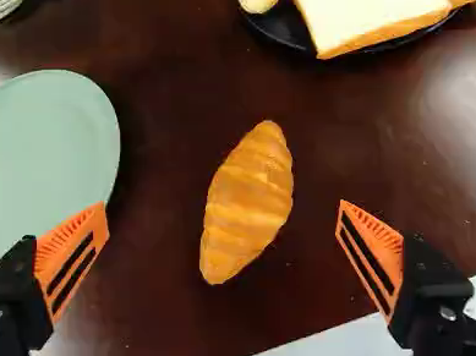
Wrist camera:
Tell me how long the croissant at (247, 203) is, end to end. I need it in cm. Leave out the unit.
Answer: 12.8
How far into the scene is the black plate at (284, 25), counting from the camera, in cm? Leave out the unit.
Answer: 32.0
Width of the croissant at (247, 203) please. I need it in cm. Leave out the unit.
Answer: 6.7
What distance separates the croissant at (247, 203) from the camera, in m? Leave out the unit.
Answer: 0.220
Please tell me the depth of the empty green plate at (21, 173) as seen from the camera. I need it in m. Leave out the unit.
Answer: 0.327
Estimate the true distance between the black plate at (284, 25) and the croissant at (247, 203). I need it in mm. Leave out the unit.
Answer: 209
